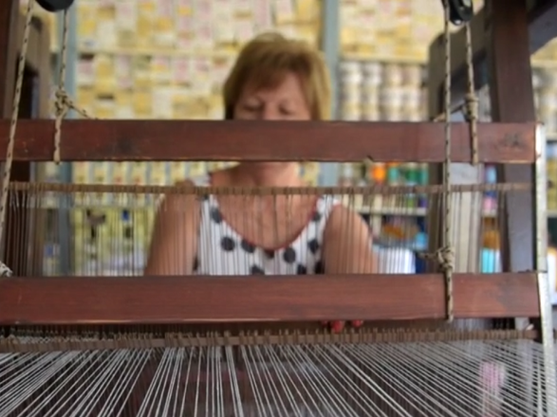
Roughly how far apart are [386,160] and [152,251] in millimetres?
437

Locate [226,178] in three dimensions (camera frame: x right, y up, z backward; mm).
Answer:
(-98, 56, -1135)

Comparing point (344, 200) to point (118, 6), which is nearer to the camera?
point (344, 200)

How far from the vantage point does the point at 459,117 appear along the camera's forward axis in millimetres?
1191

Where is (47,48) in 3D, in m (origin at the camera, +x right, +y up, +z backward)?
(-0.38, 0.27, -0.99)

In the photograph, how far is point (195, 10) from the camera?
2746mm

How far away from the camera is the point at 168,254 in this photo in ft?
2.98

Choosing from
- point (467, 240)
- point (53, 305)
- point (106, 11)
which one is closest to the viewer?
point (53, 305)

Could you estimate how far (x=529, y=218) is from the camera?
0.72m

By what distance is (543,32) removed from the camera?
2.63 ft

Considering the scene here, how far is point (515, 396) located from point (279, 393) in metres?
0.22

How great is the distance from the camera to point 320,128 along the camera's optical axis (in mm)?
645

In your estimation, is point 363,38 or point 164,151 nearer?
point 164,151

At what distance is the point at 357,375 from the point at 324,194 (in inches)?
7.5

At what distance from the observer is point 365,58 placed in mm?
2818

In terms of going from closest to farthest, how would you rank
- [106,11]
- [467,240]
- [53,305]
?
[53,305] → [467,240] → [106,11]

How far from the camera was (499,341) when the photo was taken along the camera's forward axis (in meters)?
0.66

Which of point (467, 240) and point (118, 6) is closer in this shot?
point (467, 240)

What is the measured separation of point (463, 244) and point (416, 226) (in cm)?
8

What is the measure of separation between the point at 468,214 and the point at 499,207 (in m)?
0.20

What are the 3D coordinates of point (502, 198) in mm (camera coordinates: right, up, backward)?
(264, 12, -731)

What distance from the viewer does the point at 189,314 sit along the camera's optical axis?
0.58 m

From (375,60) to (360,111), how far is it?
0.25 metres
